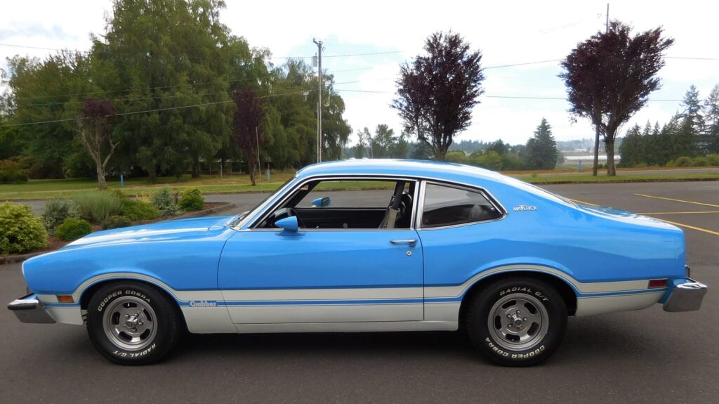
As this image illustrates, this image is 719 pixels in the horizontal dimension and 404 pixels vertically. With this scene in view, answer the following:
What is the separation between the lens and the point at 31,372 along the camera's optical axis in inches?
136

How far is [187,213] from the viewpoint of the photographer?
1320cm

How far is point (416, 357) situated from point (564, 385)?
1.07 metres

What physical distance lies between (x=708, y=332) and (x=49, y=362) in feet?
18.4

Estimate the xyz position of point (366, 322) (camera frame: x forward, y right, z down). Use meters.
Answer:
(3.37, 0.06, 0.90)

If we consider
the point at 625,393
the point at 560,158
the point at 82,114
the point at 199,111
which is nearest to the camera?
the point at 625,393

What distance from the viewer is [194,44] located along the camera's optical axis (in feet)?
134

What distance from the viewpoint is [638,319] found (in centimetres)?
441

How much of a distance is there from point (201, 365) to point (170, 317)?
45cm

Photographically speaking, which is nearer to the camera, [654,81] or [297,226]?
[297,226]

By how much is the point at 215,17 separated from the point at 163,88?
9928 millimetres

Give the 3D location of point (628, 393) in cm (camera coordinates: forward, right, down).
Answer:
(298, 178, 126)

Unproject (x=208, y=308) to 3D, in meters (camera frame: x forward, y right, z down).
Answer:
(3.34, -1.11, 0.79)

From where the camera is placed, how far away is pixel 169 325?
337 cm

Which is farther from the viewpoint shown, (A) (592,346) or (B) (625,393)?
(A) (592,346)

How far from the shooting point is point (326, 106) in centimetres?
5284

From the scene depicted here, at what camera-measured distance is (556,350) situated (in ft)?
11.8

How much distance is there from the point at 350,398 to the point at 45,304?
245 centimetres

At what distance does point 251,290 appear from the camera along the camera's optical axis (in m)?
3.29

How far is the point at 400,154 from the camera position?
42.7 m

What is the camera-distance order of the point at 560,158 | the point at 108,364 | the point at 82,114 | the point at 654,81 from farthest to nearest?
the point at 560,158
the point at 82,114
the point at 654,81
the point at 108,364

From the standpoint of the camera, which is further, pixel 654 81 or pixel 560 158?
pixel 560 158

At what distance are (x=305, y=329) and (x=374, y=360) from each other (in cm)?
62
